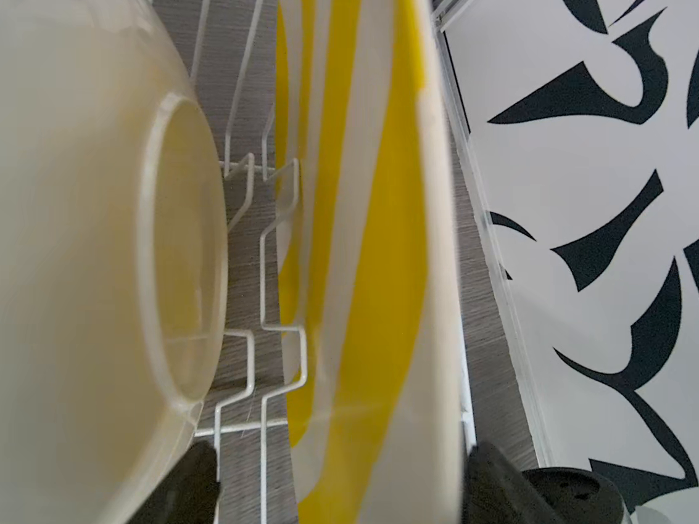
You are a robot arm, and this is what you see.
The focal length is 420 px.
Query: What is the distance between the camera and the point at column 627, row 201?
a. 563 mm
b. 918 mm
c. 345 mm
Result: c
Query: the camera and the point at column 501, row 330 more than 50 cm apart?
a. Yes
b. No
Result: b
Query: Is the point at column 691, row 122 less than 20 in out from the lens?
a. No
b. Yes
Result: b
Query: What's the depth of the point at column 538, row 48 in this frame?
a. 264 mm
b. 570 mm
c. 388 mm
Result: c
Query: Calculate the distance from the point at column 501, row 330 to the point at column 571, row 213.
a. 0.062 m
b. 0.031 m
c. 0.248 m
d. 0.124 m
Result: d
